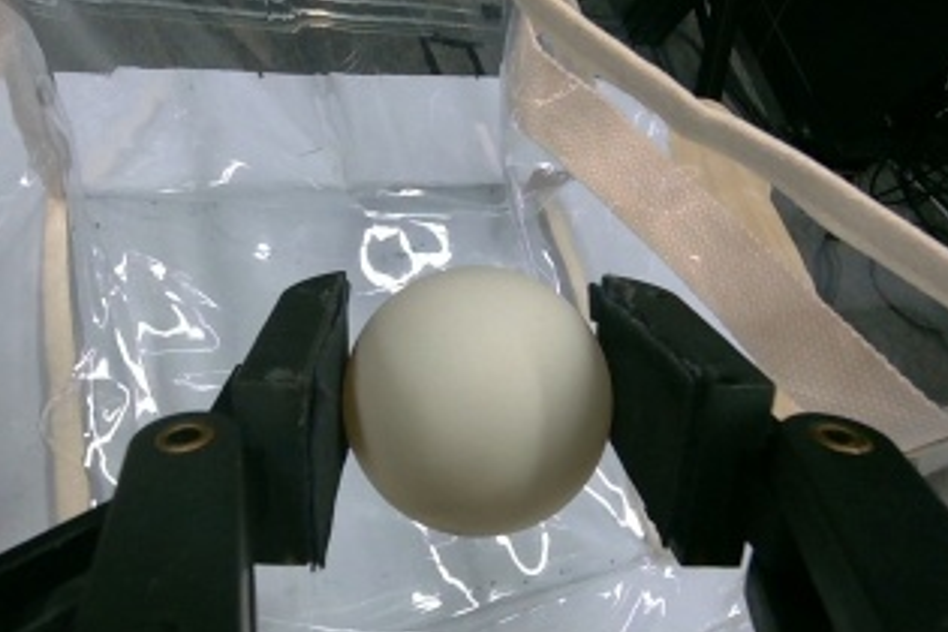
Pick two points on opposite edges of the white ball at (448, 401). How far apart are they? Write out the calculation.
Actual size ≈ 3.6 cm
Edges: (347, 401), (609, 401)
Apparent size = 609 − 347 = 262 px
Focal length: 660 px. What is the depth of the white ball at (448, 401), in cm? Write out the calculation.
Distance = focal length × actual size ÷ apparent size = 660 × 3.6 ÷ 262 = 9.1 cm
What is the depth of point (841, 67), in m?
1.273
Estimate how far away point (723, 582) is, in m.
0.303
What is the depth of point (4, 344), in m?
0.257
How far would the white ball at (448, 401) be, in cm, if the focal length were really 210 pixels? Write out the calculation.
Distance = focal length × actual size ÷ apparent size = 210 × 3.6 ÷ 262 = 2.9 cm
